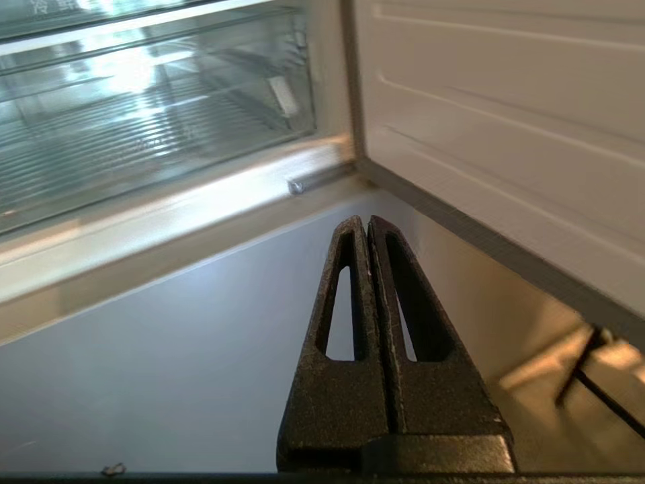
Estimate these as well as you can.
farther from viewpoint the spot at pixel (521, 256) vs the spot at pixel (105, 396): the spot at pixel (105, 396)
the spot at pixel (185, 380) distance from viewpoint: 52.2 centimeters
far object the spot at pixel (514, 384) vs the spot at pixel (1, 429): the spot at pixel (514, 384)
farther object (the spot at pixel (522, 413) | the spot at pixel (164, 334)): the spot at pixel (522, 413)
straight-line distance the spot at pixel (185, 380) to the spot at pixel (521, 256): 40.7 centimeters
